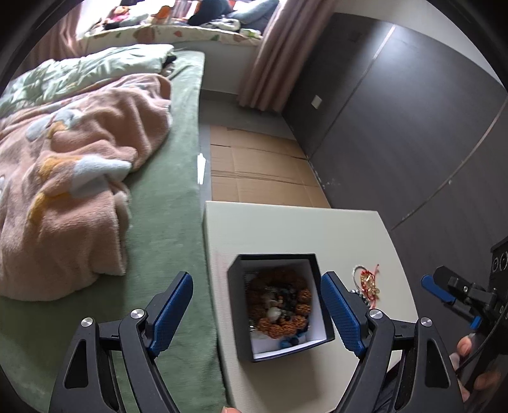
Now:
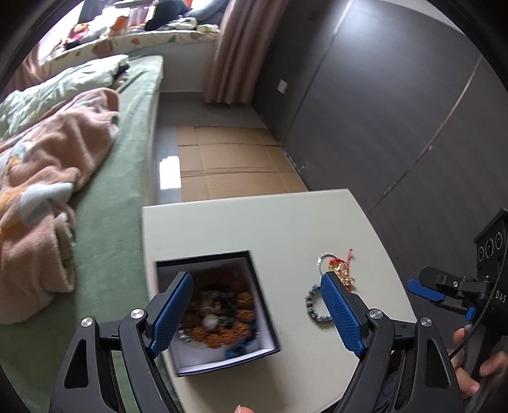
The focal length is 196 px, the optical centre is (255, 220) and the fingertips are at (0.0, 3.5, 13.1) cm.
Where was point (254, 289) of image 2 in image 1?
[314, 287]
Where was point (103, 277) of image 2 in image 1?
[161, 264]
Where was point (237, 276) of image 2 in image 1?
[298, 275]
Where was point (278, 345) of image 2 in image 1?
[332, 335]
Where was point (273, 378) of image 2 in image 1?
[313, 368]
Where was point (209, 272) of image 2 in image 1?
[275, 269]
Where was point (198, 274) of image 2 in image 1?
[267, 270]
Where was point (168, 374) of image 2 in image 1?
[222, 364]
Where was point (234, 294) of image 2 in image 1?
[295, 290]
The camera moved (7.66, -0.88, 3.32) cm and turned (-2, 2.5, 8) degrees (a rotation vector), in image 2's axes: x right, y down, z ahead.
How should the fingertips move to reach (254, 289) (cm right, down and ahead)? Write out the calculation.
Same point in image 1: (314, 287)
Lens distortion: too large to triangulate
Estimated depth ~ 19.8 cm
Right of the camera ~ -0.1 cm
Down from the camera ~ 7.2 cm
Offset = (right, down, depth) - fingertips = (-0.1, 7.2, 19.8) - (0.0, 3.5, 13.1) = (-0.1, 3.7, 6.7) cm
Between the fingers? no
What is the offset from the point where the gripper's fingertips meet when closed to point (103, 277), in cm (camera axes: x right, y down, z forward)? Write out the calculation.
Same point in image 1: (161, 264)
Lens distortion: too large to triangulate
Estimated depth ~ 18.9 cm
Right of the camera ~ -19.7 cm
Down from the camera ~ 7.4 cm
Offset = (right, down, depth) - fingertips = (-19.7, 7.4, 18.9) - (0.0, 3.5, 13.1) = (-19.7, 3.9, 5.8) cm
Between the fingers? no
